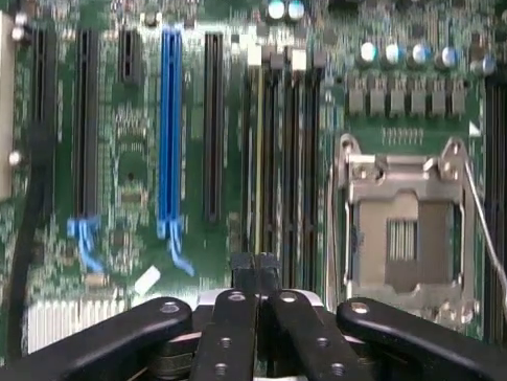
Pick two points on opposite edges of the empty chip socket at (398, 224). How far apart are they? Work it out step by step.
Real span ≈ 6.5 cm
Endpoints: (345, 225), (471, 223)
Span in the image = sqrt((471 - 345)^2 + (225 - 223)^2) = 126 px
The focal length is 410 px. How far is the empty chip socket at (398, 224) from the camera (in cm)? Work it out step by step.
Distance = focal length * real span / span in the image = 410 * 6.5 / 126 = 21.2 cm
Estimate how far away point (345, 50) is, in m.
0.207
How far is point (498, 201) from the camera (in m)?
0.207
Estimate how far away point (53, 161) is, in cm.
20.0
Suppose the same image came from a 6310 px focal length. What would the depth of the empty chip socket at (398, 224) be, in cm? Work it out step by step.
Distance = focal length * real span / span in the image = 6310 * 6.5 / 126 = 325.5 cm
